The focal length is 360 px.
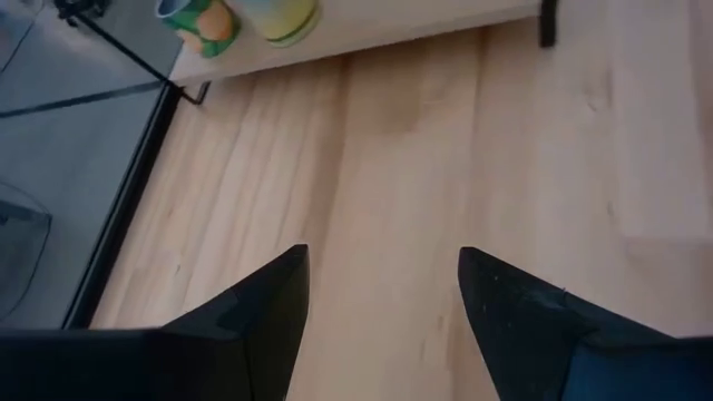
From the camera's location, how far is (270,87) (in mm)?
411

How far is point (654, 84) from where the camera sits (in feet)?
0.789

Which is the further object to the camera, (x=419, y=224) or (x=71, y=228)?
(x=71, y=228)

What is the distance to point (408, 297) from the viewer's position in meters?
0.257

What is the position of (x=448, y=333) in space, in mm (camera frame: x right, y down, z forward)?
(59, 85, 237)

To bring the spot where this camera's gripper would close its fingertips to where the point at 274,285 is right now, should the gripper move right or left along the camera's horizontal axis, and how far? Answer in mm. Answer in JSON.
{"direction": "left", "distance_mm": 28}

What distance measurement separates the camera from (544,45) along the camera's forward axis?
283 millimetres

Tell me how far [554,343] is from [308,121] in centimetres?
33.1

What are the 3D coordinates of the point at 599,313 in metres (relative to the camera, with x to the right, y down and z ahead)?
(0.045, 0.020, 0.067)

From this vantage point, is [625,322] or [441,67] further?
[441,67]

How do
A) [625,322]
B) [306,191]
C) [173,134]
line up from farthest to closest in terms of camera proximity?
1. [173,134]
2. [306,191]
3. [625,322]

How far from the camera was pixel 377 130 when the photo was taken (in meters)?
0.324

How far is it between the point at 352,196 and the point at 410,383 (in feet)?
0.490

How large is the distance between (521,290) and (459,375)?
0.175 meters

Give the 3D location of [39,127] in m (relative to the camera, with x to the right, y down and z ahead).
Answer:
(-2.503, -0.606, 2.796)

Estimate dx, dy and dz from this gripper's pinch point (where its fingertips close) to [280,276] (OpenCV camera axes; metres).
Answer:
(-0.028, -0.003, -0.028)

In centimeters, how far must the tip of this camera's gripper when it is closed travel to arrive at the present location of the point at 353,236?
18.5

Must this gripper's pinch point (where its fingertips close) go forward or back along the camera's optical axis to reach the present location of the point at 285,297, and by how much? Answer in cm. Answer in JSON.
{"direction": "back", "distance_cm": 3.1}

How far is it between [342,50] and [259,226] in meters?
0.180

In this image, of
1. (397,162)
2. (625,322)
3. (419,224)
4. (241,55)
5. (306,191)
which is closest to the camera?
(625,322)

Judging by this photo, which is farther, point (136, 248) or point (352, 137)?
point (136, 248)

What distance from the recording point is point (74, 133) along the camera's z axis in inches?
100.07

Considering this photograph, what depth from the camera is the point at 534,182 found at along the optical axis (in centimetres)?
25.0

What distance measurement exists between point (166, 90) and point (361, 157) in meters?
0.319

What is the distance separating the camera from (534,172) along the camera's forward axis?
0.828 feet

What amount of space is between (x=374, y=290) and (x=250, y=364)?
0.214 meters

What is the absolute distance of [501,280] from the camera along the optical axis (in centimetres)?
8.3
